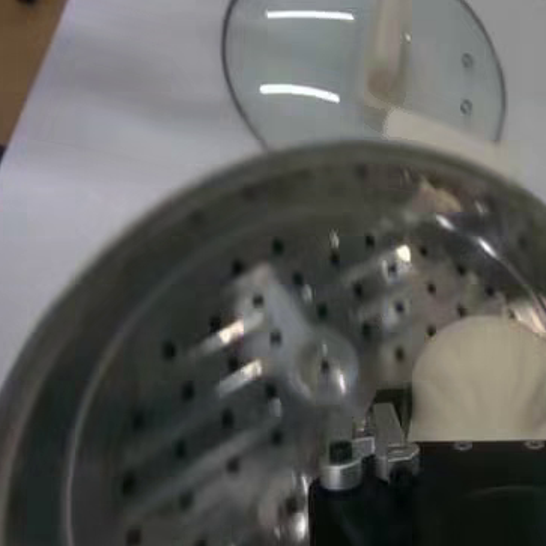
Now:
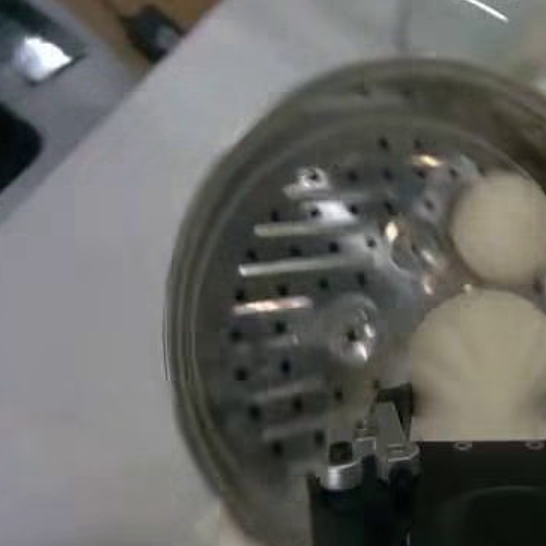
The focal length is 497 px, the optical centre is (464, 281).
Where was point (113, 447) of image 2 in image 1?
out of view
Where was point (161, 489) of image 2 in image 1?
out of view
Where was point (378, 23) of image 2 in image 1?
[201, 98]
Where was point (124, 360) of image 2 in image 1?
out of view
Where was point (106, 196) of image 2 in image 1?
out of view
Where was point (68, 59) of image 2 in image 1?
out of view
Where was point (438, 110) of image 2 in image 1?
[282, 208]
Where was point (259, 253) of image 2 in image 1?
[135, 485]
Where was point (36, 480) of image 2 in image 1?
out of view
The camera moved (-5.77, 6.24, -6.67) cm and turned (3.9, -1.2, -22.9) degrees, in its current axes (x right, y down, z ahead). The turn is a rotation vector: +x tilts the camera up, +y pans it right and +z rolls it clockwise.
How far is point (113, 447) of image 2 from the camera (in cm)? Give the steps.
In image 1: out of view, so can't triangulate
Depth by eye ≈ 38.0 cm
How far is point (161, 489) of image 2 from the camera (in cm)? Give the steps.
In image 1: out of view, so can't triangulate
Depth by eye ≈ 38.9 cm
